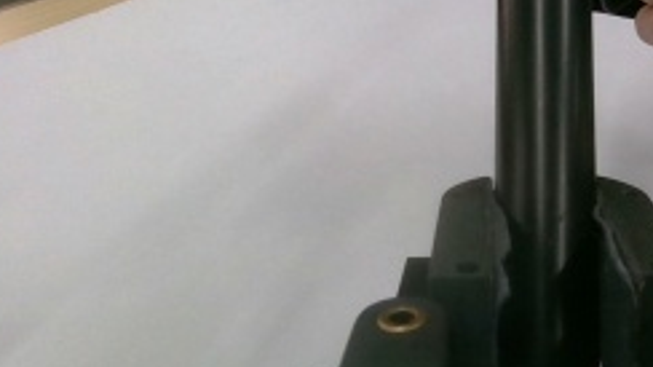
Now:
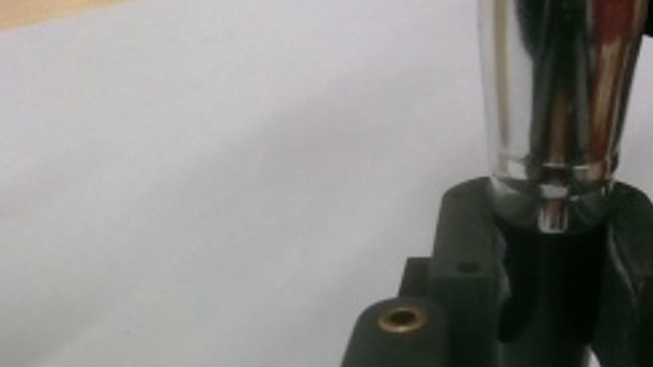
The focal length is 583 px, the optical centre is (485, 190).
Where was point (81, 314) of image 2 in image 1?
[14, 335]
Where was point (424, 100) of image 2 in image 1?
[339, 90]
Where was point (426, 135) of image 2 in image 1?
[345, 120]
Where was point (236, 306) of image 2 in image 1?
[175, 302]
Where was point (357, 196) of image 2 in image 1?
[283, 185]
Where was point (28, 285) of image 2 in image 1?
out of view
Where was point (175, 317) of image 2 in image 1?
[113, 322]
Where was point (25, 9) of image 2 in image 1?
out of view
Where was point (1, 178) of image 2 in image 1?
out of view
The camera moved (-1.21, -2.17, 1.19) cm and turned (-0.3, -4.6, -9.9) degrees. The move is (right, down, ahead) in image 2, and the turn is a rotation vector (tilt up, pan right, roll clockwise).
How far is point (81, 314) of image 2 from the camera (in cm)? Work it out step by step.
In image 1: (14, 335)
Lens distortion: small
Without the rotation = (14, 335) rotated by (0.3, 4.6, 9.9) degrees = (71, 249)
Shift in y = 249 - 314 = -65 px
Pixels from centre = 249 - 190 = 59 px
Depth = (focal length * move down - pixels from centre * move ahead) / shift = (583 * (-2.17) - 59 * 1.19) / (-65) = (-1265.11 - 70.21) / (-65) = -1335.32 / (-65) = 20.5 cm
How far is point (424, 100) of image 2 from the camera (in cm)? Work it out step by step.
In image 1: (339, 90)
Lens distortion: small
Without the rotation = (339, 90) rotated by (0.3, 4.6, 9.9) degrees = (407, 69)
Shift in y = 69 - 100 = -31 px
Pixels from centre = 69 - 190 = -121 px
Depth = (focal length * move down - pixels from centre * move ahead) / shift = (583 * (-2.17) - (-121) * 1.19) / (-31) = (-1265.11 - (-143.99)) / (-31) = -1121.12 / (-31) = 36.2 cm
